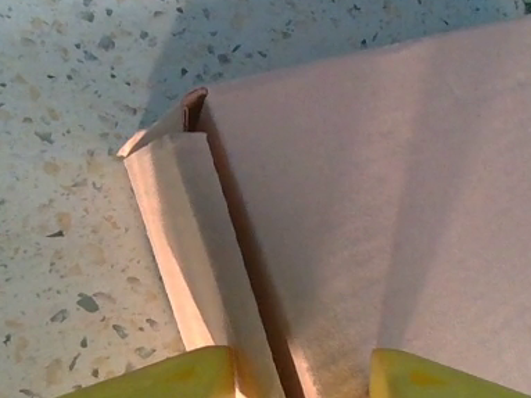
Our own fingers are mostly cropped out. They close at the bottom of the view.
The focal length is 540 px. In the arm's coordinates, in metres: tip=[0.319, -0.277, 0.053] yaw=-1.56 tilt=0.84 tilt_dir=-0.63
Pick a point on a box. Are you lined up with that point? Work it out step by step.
Box: pixel (465, 199)
Going straight down, the gripper lands at: (301, 379)
Gap right in the image ≈ 0.037 m
Gap up in the image ≈ 0.034 m
Image right, in the arm's axes = (cos(yaw), sin(yaw)) = (cos(-1.56), sin(-1.56)) = (0.011, -1.000)
Image up, in the arm's axes = (-sin(yaw), cos(yaw)) = (1.000, 0.011)
Move = gap right × image right + gap up × image up = 0.037 × (0.011, -1.000) + 0.034 × (1.000, 0.011) = (0.034, -0.037) m
New position = tip + move = (0.319, -0.277) + (0.034, -0.037) = (0.353, -0.314) m
Distance to move = √(0.034² + (-0.037)²) = 0.050 m
Lined up (within 0.02 m)? 0.050 ≥ 0.02, so no
